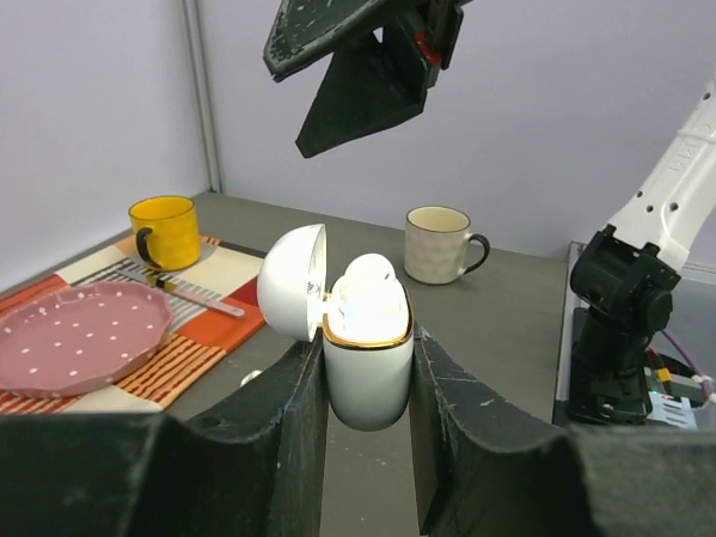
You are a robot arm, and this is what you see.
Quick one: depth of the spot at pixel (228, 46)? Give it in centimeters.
86.5 cm
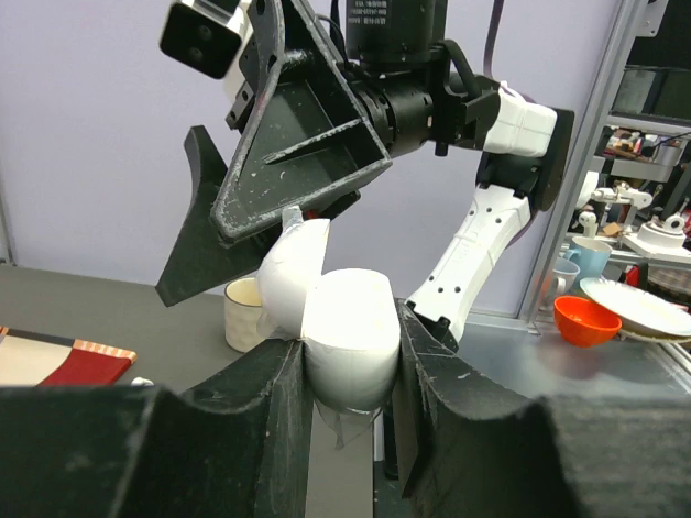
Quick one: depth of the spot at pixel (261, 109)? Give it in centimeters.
17.4 cm
